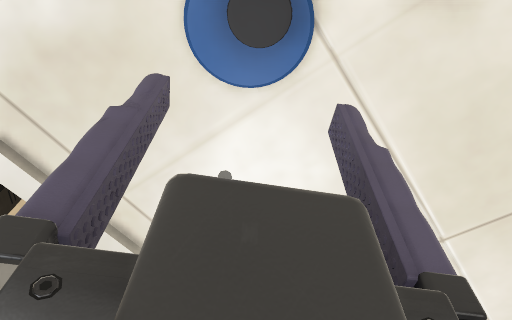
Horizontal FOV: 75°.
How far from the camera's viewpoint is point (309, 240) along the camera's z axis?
4.3cm

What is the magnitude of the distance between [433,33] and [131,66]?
0.283 meters

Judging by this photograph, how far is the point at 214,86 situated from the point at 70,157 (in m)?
0.248

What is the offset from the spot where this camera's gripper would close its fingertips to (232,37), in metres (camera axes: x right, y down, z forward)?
(-0.019, -0.082, 0.133)

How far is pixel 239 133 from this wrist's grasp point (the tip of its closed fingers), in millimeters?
199

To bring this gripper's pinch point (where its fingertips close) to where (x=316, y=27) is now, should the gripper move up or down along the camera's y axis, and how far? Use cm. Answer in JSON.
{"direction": "up", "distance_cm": 9.2}

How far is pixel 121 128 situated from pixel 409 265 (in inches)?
3.83

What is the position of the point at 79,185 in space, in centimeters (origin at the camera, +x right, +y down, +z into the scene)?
(-4.7, 0.7, 8.9)

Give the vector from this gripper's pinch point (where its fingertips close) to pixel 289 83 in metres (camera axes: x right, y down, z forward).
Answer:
(0.035, -0.048, 0.165)

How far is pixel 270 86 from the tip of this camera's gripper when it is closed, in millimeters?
174

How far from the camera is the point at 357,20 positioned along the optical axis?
0.297 m

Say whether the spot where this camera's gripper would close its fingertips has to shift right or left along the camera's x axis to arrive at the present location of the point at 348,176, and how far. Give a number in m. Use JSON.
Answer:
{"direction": "right", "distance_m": 0.038}

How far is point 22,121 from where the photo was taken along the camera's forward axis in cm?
36.4

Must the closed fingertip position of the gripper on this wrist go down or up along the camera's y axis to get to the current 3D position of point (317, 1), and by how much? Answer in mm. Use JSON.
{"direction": "up", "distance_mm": 109}

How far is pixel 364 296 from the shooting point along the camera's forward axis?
38mm

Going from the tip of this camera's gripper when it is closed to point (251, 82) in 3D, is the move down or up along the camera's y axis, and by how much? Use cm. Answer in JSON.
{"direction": "up", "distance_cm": 4.7}

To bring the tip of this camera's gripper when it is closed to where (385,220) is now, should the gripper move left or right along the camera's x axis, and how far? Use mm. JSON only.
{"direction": "right", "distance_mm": 40}

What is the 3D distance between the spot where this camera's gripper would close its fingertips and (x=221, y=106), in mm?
186

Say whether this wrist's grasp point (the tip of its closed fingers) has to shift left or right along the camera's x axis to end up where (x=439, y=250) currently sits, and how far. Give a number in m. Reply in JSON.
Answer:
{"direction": "right", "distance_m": 0.052}

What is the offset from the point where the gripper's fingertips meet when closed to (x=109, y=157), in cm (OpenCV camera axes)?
(-4.3, 2.7, -6.5)
